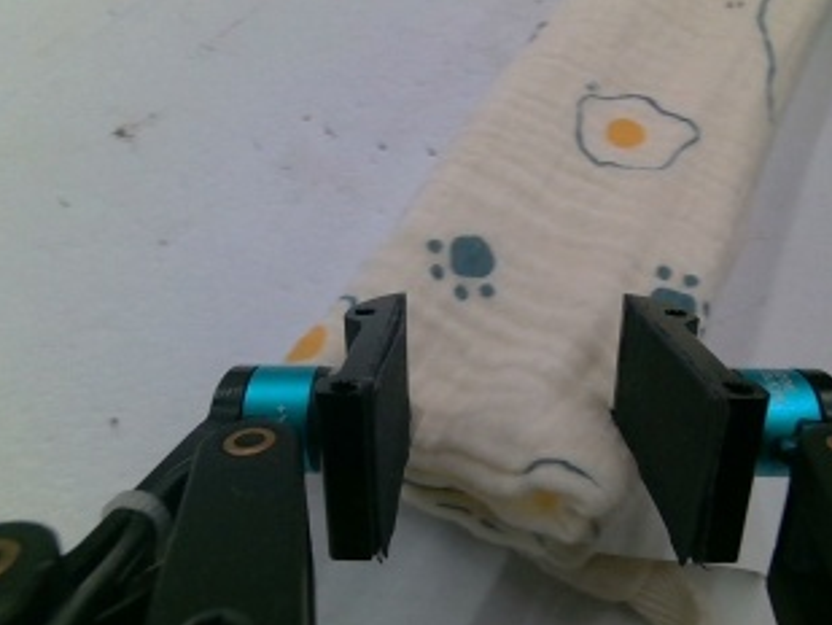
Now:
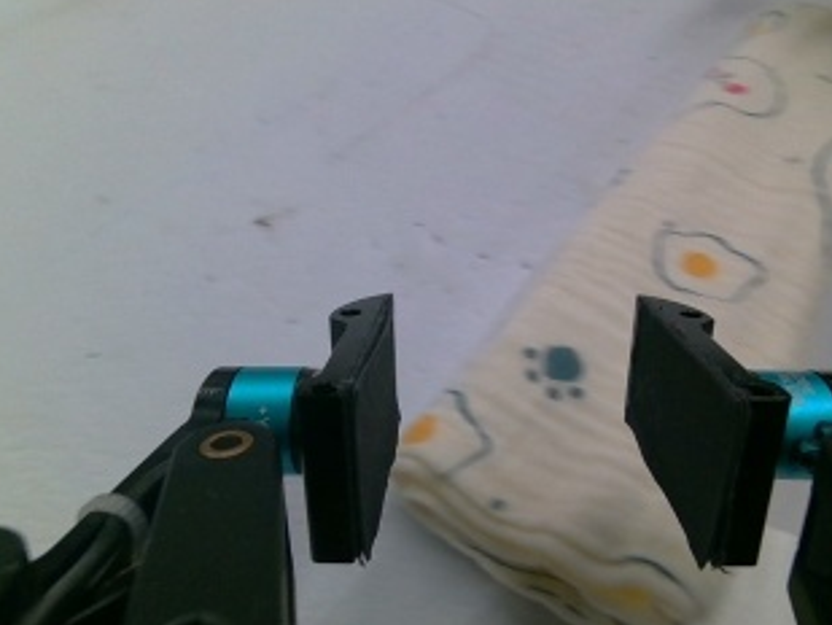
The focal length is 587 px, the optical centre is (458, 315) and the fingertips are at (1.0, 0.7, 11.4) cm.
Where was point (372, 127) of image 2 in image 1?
[246, 11]
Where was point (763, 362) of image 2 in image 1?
[698, 233]
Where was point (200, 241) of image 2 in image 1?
[49, 162]
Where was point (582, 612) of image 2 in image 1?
[498, 527]
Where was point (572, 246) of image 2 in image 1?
[480, 117]
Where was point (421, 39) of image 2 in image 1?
out of view
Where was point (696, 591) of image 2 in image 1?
[606, 482]
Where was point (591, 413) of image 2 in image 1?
[502, 314]
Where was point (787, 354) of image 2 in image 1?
[724, 220]
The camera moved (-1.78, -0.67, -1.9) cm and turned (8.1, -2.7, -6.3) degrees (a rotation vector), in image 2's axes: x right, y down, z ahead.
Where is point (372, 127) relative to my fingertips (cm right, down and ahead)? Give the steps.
Match in image 1: (246, 11)
Lens distortion: small
Corrected for the turn = (246, 11) rotated by (-8.1, 2.7, 6.3) degrees = (316, 95)
Disparity in x = 316 - 372 = -56 px
Pixels from centre = 316 - 458 = -142 px
Depth = (focal length * move right - pixels from centre * move ahead) / disparity = (587 * (-1.78) - (-142) * (-1.9)) / (-56) = (-1044.86 - 269.8) / (-56) = -1314.66 / (-56) = 23.5 cm
Right of the camera = (x - centre x) * depth / focal length = (372 - 458) * 23.5 / 587 = -3.4 cm
Down from the camera = (y - centre y) * depth / focal length = (127 - 315) * 23.5 / 587 = -7.5 cm
From the fingertips = (right, down, depth) - fingertips = (-3.4, -7.5, 23.5) - (1.0, 0.7, 11.4) = (-4.4, -8.2, 12.1) cm
Between the fingers? no
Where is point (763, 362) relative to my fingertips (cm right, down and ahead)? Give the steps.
Match in image 1: (698, 233)
Lens distortion: small
Corrected for the turn = (698, 233) rotated by (-8.1, 2.7, 6.3) degrees = (732, 344)
Disparity in x = 732 - 763 = -31 px
Pixels from centre = 732 - 458 = 274 px
Depth = (focal length * move right - pixels from centre * move ahead) / disparity = (587 * (-1.78) - 274 * (-1.9)) / (-31) = (-1044.86 - (-520.6)) / (-31) = -524.26 / (-31) = 16.9 cm
Right of the camera = (x - centre x) * depth / focal length = (763 - 458) * 16.9 / 587 = 8.8 cm
Down from the camera = (y - centre y) * depth / focal length = (362 - 315) * 16.9 / 587 = 1.4 cm
From the fingertips = (right, down, depth) - fingertips = (8.8, 1.4, 16.9) - (1.0, 0.7, 11.4) = (7.8, 0.7, 5.5) cm
Between the fingers? no
